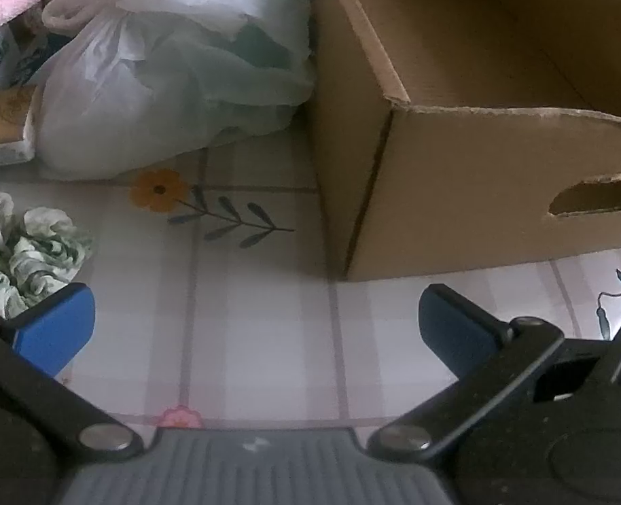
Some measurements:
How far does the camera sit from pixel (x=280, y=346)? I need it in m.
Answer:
roughly 0.263 metres
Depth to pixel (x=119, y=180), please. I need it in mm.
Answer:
roughly 310 millimetres
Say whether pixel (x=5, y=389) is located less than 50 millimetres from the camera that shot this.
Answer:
no
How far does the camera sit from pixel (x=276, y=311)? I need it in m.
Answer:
roughly 0.275 metres
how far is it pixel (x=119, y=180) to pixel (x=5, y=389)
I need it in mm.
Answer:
roughly 266 millimetres
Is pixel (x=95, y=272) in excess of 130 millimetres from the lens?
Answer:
yes
